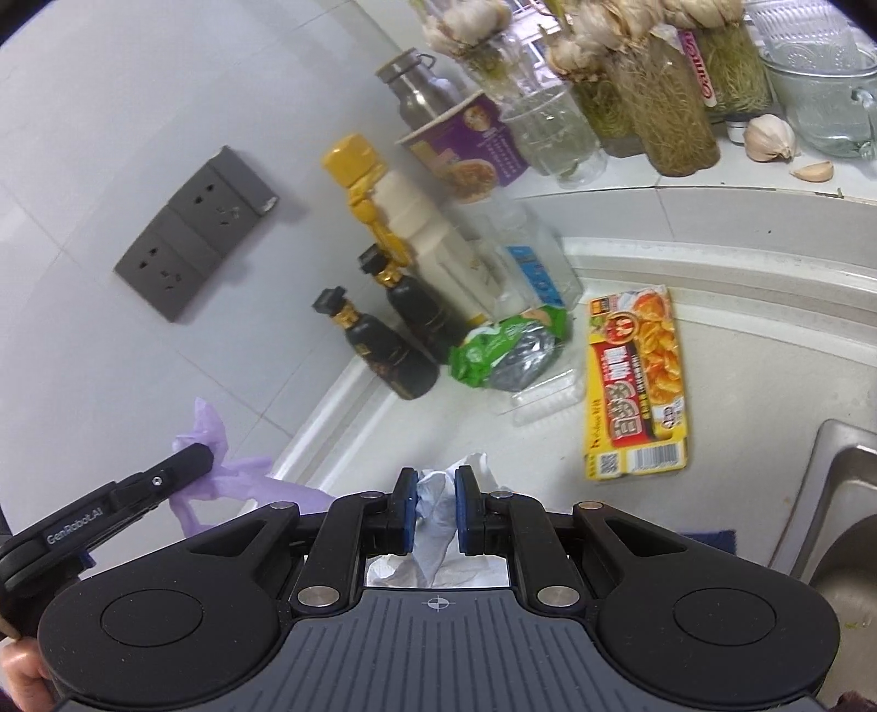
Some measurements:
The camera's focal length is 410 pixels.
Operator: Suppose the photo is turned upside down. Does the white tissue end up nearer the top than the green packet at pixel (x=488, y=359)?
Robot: yes
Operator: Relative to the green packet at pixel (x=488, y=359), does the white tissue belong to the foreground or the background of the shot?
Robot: the foreground
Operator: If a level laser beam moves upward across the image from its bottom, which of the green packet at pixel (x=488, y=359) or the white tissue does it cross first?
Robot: the white tissue
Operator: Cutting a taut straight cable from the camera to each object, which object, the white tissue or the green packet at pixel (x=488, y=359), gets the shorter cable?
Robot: the white tissue
